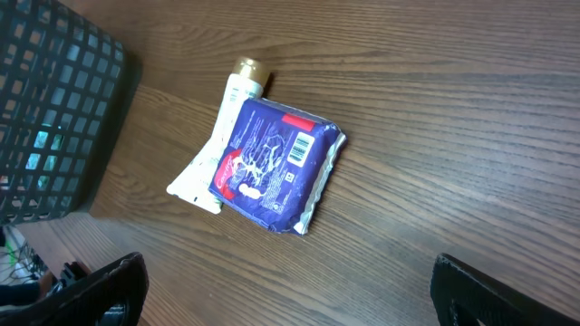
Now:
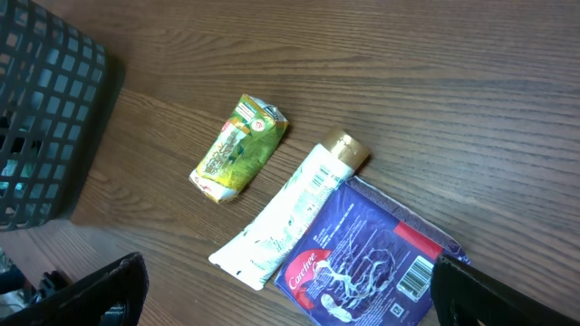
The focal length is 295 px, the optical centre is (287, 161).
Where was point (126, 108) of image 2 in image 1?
[143, 103]
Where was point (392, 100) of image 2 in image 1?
[411, 95]
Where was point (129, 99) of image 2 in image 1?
[146, 95]
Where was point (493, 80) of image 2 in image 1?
[518, 74]
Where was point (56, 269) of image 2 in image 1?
[76, 260]
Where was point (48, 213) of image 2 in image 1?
[68, 205]
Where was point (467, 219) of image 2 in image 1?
[487, 218]
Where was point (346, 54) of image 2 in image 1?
[363, 49]
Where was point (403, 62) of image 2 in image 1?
[422, 56]
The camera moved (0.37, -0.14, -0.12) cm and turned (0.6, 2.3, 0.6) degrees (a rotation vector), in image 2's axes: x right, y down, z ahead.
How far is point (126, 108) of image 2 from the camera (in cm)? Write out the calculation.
Match in image 1: (143, 103)
Lens distortion: small
Corrected for the turn = (143, 103) rotated by (-0.6, -2.3, -0.6) degrees = (128, 107)
Disparity in x = 128 − 126 = 2 px, too small to triangulate
Estimated depth ≈ 53.4 cm
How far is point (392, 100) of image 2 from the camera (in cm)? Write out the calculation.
Match in image 1: (411, 95)
Lens distortion: small
Corrected for the turn = (411, 95) rotated by (-0.6, -2.3, -0.6) degrees = (396, 98)
Disparity in x = 396 − 392 = 4 px, too small to triangulate
Estimated depth ≈ 32.0 cm
